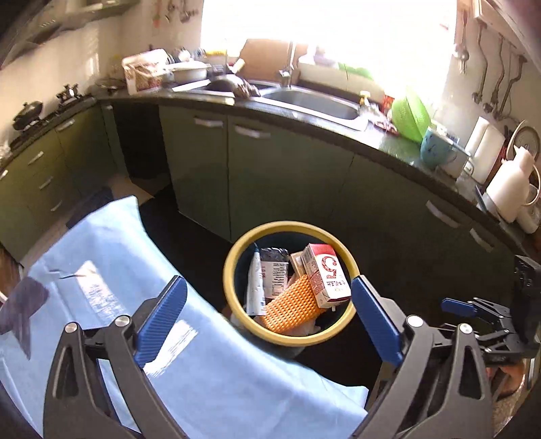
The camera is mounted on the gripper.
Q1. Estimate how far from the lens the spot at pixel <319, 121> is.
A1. 49.2 centimeters.

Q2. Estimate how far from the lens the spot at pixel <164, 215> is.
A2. 121.1 centimeters.

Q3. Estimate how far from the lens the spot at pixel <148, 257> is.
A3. 26.2 centimeters.

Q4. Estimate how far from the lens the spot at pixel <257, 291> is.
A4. 32.1 centimeters.

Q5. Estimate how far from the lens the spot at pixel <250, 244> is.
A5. 37.3 centimeters.

